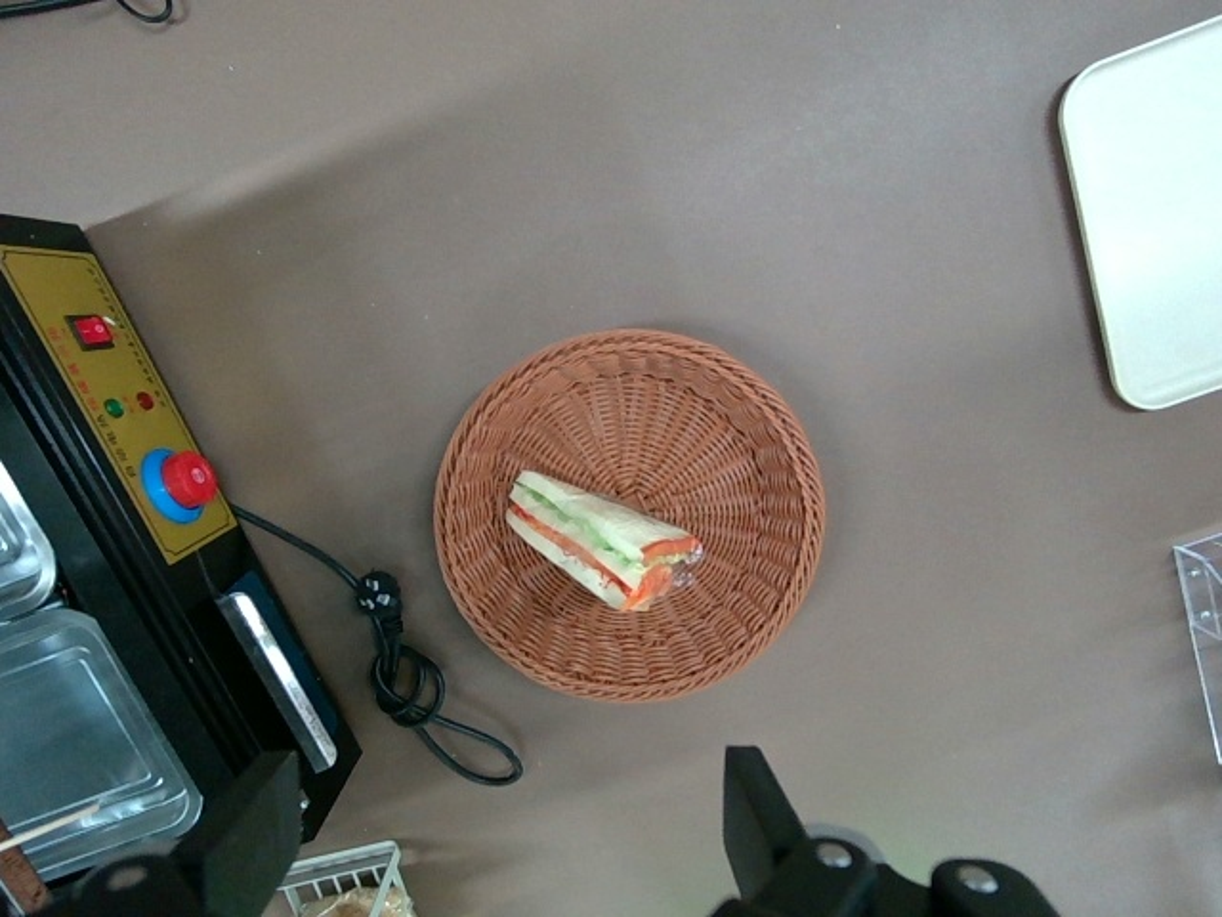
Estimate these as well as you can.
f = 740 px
Determine whether the basket at <652, 419> is narrower than 50 centimetres.

Yes.

